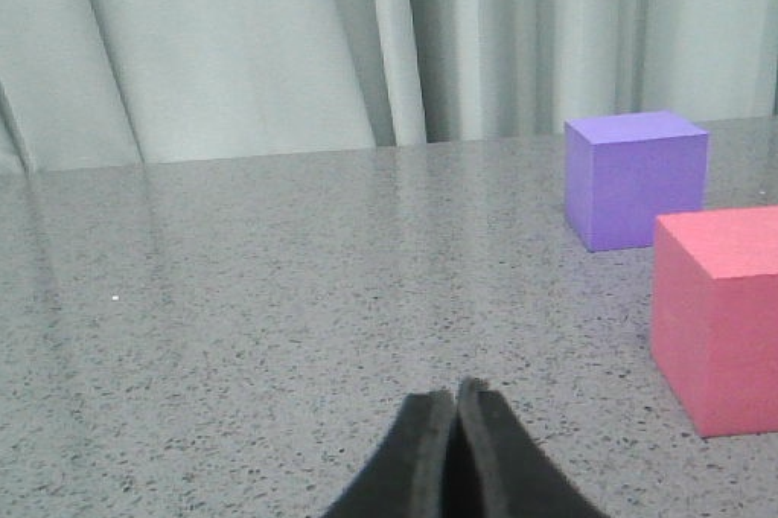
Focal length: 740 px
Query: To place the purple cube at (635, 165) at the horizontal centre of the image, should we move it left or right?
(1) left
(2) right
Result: 1
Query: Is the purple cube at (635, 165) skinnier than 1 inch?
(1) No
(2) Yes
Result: 1
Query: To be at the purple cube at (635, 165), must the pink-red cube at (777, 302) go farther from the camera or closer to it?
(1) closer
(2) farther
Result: 2
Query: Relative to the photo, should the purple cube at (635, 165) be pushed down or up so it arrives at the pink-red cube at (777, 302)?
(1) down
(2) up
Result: 1
